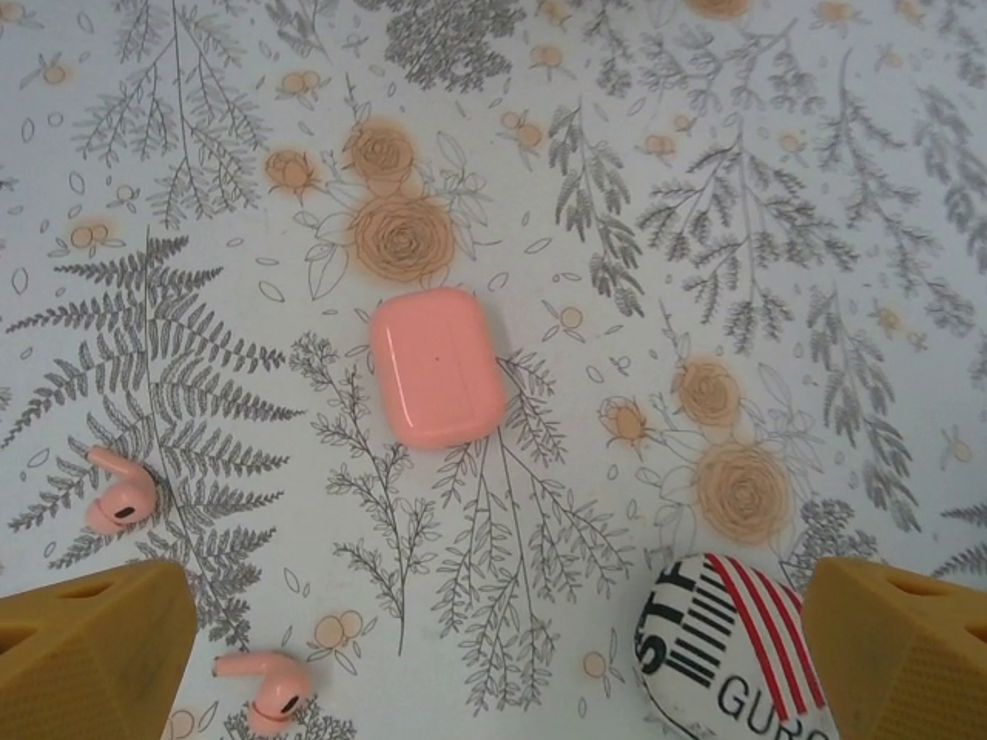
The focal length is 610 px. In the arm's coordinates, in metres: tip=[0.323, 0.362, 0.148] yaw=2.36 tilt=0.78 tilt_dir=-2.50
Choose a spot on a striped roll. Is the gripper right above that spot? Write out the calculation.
Striped roll: at (741, 649)
Where the gripper would land: (444, 576)
Offset right in the picture ≈ 0.095 m
Offset up in the picture ≈ -0.023 m
Picture right, in the arm's axes = (cos(yaw), sin(yaw)) = (cos(2.36), sin(2.36)) = (-0.710, 0.704)
Picture up, in the arm's axes = (-sin(yaw), cos(yaw)) = (-0.704, -0.710)
Move = offset right · picture right + offset up · picture up = 0.095 · (-0.710, 0.704) + (-0.023) · (-0.704, -0.710) = (-0.051, 0.083) m
Goal = tip + move = (0.323, 0.362) + (-0.051, 0.083) = (0.272, 0.445) m
Distance to move = √((-0.051)² + 0.083²) = 0.097 m
Lined up (within 0.02 m)? 0.097 ≥ 0.02, so no
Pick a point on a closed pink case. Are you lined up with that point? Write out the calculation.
Closed pink case: at (438, 369)
Where the gripper would land: (444, 576)
Offset right in the picture ≈ -0.005 m
Offset up in the picture ≈ 0.071 m
Picture right, in the arm's axes = (cos(yaw), sin(yaw)) = (cos(2.36), sin(2.36)) = (-0.710, 0.704)
Picture up, in the arm's axes = (-sin(yaw), cos(yaw)) = (-0.704, -0.710)
Move = offset right · picture right + offset up · picture up = -0.005 · (-0.710, 0.704) + 0.071 · (-0.704, -0.710) = (-0.046, -0.054) m
Goal = tip + move = (0.323, 0.362) + (-0.046, -0.054) = (0.277, 0.308) m
Distance to move = √((-0.046)² + (-0.054)²) = 0.071 m
Lined up (within 0.02 m)? 0.071 ≥ 0.02, so no
